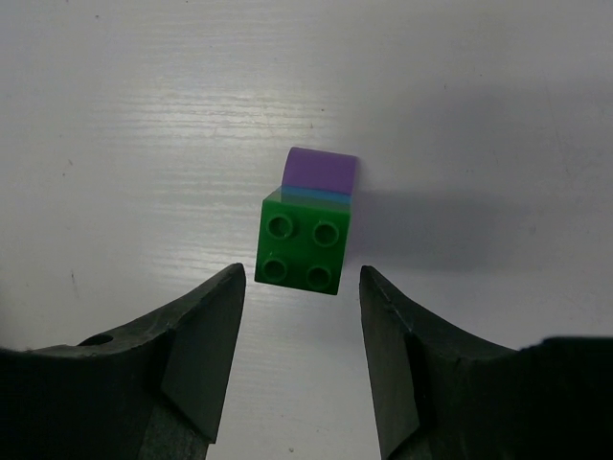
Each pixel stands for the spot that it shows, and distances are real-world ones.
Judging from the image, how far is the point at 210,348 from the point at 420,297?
about 12 centimetres
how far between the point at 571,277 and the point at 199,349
about 18 centimetres
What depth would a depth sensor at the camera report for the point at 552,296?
about 19 centimetres
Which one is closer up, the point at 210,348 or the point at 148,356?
the point at 148,356
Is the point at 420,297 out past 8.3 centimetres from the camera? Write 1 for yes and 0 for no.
1
